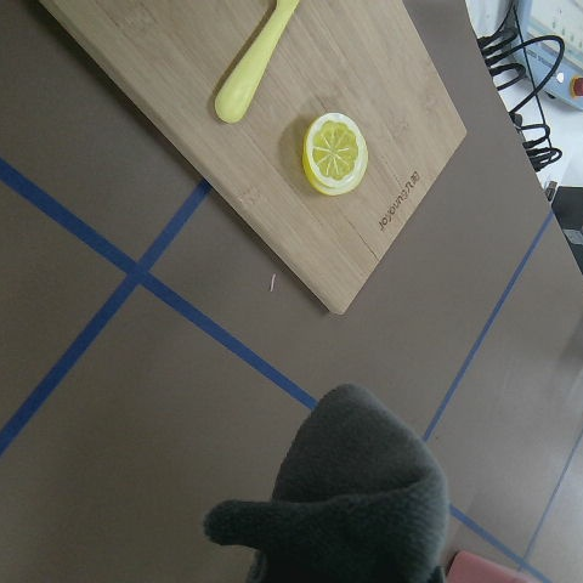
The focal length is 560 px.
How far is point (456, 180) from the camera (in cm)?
60.6
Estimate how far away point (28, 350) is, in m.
0.35
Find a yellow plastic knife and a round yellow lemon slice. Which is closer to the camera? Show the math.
Yellow plastic knife: pixel (254, 68), depth ≈ 39.5 cm
Round yellow lemon slice: pixel (334, 153), depth ≈ 44.4 cm
Comparison: 39.5 < 44.4
Answer: yellow plastic knife
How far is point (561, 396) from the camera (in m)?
0.88
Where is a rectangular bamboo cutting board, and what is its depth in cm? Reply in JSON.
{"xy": [398, 109], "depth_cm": 51.0}
